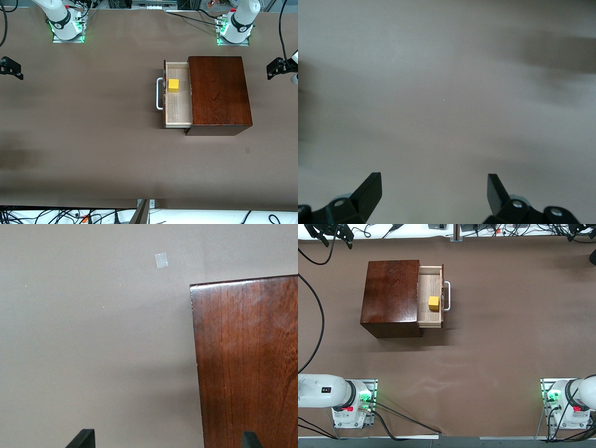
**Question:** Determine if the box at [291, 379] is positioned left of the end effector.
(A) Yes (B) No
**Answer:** B

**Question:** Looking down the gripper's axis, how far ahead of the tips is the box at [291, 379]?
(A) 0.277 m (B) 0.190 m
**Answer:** B

